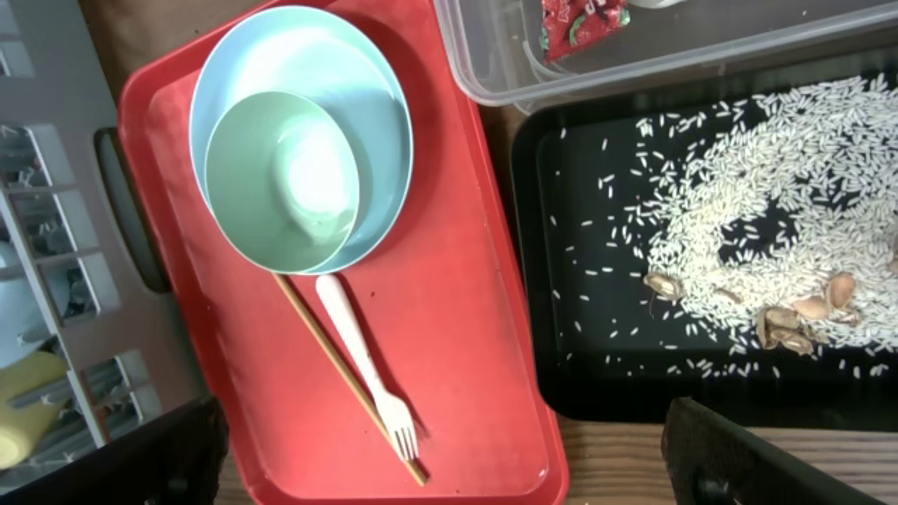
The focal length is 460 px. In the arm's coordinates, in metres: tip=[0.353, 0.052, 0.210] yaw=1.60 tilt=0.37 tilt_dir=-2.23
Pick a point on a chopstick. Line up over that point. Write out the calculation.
Chopstick: at (300, 307)
Going straight down, the gripper lands at: (540, 246)
Error right in the image ≈ -0.187 m
Error up in the image ≈ -0.064 m
Image right, in the arm's axes = (cos(yaw), sin(yaw)) = (cos(1.60), sin(1.60)) = (-0.029, 1.000)
Image up, in the arm's axes = (-sin(yaw), cos(yaw)) = (-1.000, -0.029)
Move = error right × image right + error up × image up = -0.187 × (-0.029, 1.000) + (-0.064) × (-1.000, -0.029) = (0.069, -0.185) m
Goal = tip + move = (0.353, 0.052) + (0.069, -0.185) = (0.422, -0.133) m
Length of the move = √(0.069² + (-0.185)²) = 0.197 m
Lined up before the move (within 0.02 m)? 0.197 ≥ 0.02, so no
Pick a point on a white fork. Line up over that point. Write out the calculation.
White fork: at (394, 413)
Going straight down, the gripper lands at: (540, 246)
Error right in the image ≈ -0.107 m
Error up in the image ≈ -0.141 m
Image right, in the arm's axes = (cos(yaw), sin(yaw)) = (cos(1.60), sin(1.60)) = (-0.029, 1.000)
Image up, in the arm's axes = (-sin(yaw), cos(yaw)) = (-1.000, -0.029)
Move = error right × image right + error up × image up = -0.107 × (-0.029, 1.000) + (-0.141) × (-1.000, -0.029) = (0.144, -0.103) m
Goal = tip + move = (0.353, 0.052) + (0.144, -0.103) = (0.497, -0.051) m
Length of the move = √(0.144² + (-0.103)²) = 0.177 m
Lined up before the move (within 0.02 m)? 0.177 ≥ 0.02, so no
